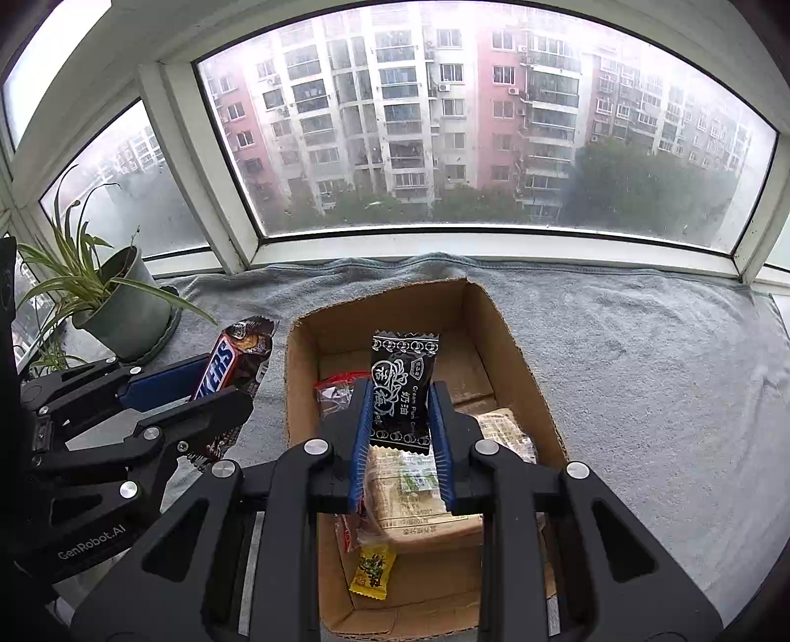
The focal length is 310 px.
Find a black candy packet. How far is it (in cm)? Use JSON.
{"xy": [401, 357], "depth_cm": 12.3}
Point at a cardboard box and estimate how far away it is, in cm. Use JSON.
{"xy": [429, 308], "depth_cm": 27.7}
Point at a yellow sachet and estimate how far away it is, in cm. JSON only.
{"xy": [376, 560], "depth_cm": 16.2}
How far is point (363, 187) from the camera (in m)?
0.34
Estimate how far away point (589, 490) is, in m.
0.05
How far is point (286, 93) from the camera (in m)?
0.25
